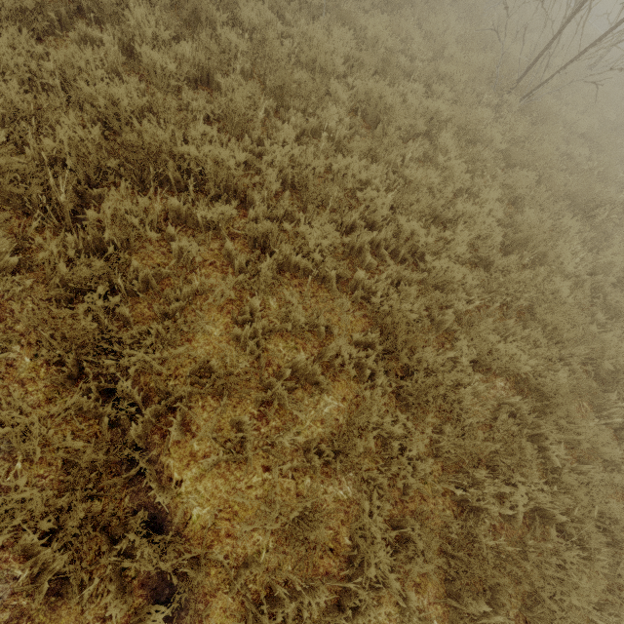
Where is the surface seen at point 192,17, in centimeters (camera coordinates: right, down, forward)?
(-199, -492, 521)

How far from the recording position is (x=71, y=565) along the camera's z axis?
192 cm

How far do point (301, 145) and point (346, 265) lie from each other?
2.33m

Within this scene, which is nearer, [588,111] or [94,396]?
[94,396]

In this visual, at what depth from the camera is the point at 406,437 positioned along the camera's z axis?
10.9 feet

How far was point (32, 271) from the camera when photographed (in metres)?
2.85

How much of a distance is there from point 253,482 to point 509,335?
3.82 meters

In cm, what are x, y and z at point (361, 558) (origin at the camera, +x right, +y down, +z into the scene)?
(42, 212, 268)

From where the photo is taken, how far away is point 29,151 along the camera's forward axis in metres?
3.05

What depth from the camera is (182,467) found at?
2596 millimetres

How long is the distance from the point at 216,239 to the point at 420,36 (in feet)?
27.4

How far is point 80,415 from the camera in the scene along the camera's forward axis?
251 centimetres

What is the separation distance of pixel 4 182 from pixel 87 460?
2633mm

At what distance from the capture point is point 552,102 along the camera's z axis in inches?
333

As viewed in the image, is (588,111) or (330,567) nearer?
(330,567)

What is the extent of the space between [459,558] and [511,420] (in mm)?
1381

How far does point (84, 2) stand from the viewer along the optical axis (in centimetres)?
443

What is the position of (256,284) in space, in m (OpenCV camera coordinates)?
(-0.59, -0.30, 3.32)

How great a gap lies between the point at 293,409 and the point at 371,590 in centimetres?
149

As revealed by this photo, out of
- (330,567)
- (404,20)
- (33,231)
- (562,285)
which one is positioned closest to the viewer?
(330,567)

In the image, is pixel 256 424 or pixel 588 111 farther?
pixel 588 111

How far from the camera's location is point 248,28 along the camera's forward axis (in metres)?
5.70

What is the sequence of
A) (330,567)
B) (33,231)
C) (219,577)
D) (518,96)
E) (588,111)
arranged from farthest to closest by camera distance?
(588,111) > (518,96) > (33,231) > (330,567) > (219,577)
